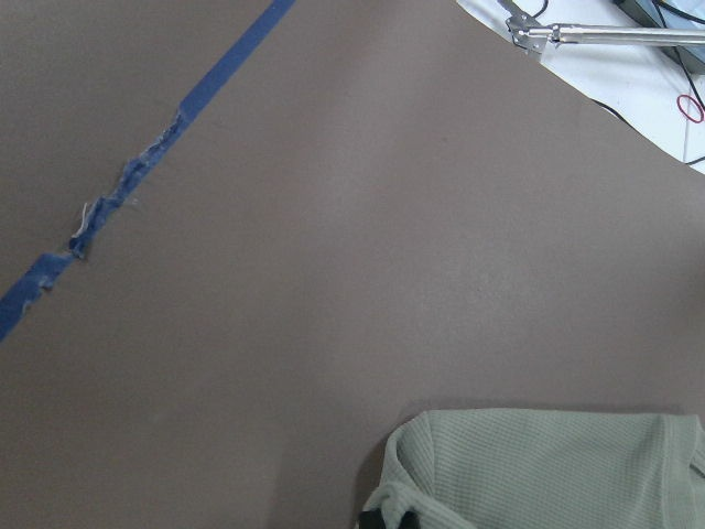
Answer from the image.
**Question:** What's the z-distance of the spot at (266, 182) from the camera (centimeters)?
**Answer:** 24.6 centimeters

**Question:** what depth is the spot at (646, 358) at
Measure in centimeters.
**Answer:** 29.3 centimeters

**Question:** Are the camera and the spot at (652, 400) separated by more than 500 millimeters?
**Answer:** no

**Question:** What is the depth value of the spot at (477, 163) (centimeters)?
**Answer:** 30.3 centimeters

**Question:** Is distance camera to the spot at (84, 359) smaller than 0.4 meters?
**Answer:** yes

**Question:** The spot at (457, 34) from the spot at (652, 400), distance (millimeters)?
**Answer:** 255 millimeters

